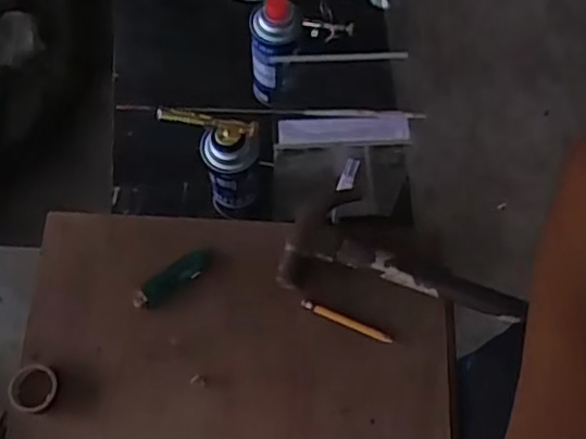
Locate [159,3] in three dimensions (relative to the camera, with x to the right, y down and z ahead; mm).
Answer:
(-189, -307, 970)

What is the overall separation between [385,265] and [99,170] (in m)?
0.964

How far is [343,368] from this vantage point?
68.3cm

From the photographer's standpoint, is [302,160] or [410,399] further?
[302,160]

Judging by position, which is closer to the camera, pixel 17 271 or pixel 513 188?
pixel 17 271

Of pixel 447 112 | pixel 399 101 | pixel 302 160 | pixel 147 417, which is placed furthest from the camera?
pixel 447 112

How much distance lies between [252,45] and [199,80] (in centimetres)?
12.2

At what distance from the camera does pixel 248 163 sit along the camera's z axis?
0.805m

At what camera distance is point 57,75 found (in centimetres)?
148.7

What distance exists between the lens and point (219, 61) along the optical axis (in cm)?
95.9

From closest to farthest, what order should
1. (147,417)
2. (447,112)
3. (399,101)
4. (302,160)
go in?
(147,417) → (302,160) → (399,101) → (447,112)

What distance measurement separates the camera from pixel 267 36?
2.827 feet

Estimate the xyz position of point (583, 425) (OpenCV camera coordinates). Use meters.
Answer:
(0.130, 0.092, 0.308)

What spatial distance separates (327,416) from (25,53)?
1.143m

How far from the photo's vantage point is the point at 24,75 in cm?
146.9

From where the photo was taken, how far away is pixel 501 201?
1.594m

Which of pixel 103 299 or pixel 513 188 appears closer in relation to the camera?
pixel 103 299

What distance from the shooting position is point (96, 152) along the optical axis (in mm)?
1490

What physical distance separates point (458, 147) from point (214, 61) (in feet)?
2.906

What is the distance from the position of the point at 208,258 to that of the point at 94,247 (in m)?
0.119

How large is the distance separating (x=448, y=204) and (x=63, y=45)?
921 mm

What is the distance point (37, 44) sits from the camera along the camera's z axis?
1476 mm

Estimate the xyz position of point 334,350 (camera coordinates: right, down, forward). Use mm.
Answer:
(42, 130, 688)
